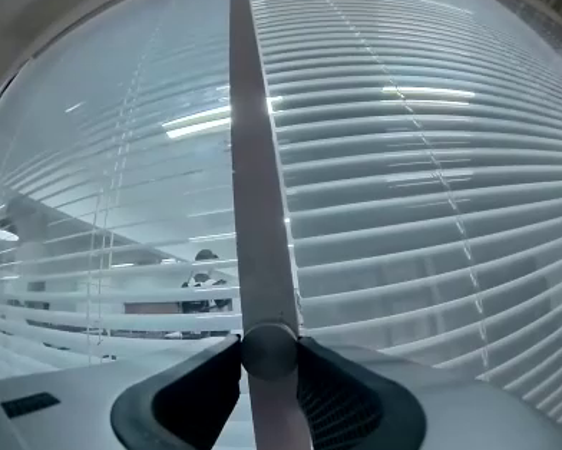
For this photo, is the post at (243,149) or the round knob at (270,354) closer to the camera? the round knob
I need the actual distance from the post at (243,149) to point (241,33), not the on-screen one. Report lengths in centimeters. 20.4 cm
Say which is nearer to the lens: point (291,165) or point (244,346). point (244,346)
